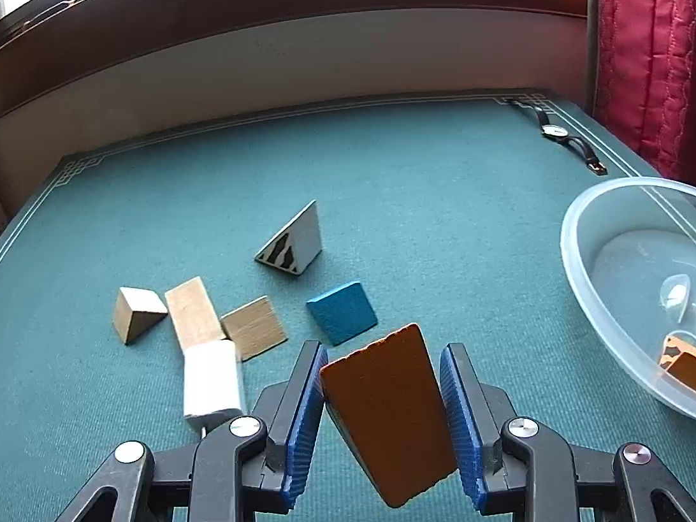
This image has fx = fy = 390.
<question>From the camera's view, compared with the blue block seen at (343, 313), is the white block seen at (212, 386) right or left?</question>
<answer>Left.</answer>
<question>Moving the white block seen at (212, 386) toward the watch seen at (566, 137): is that a move to the left or to the right in this view?</question>
<answer>Right.</answer>
<question>With fingers that open to 2.8 inches, is the blue block seen at (343, 313) narrow enough for the gripper to close around it?</question>
<answer>Yes.</answer>
<question>In the wrist camera image, does the orange block seen at (389, 421) need to be moved right or left to be at the small wooden wedge seen at (137, 314)?</question>
<answer>Left.</answer>
<question>If the blue block seen at (343, 313) marks the destination, how far should the striped wedge seen at (293, 241) travel left/right, up/down and forward/back as the camera sees it? (Unit: inches)</question>
<answer>Right by 1.3 inches; down by 1.6 inches; back by 0.9 inches.</answer>
